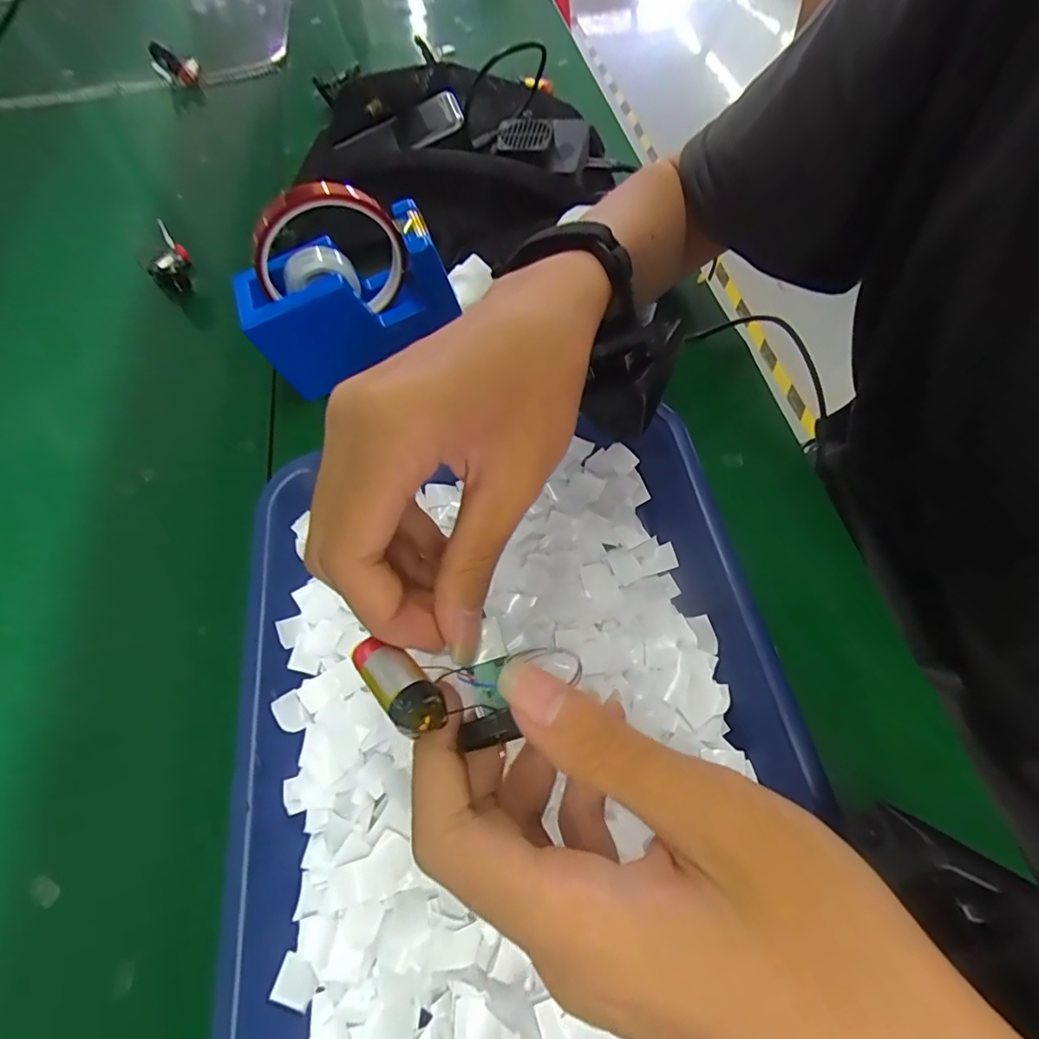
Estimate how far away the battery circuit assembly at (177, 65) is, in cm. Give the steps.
Endpoints: (147, 50), (201, 74)
Real span ≈ 7.0 cm
Span in the image = √((201 − 147)² + (74 − 50)²) = 59 px
Focal length ≈ 510 px
Distance from the camera = focal length × real span ÷ span in the image = 510 × 7.0 ÷ 59 = 60.5 cm
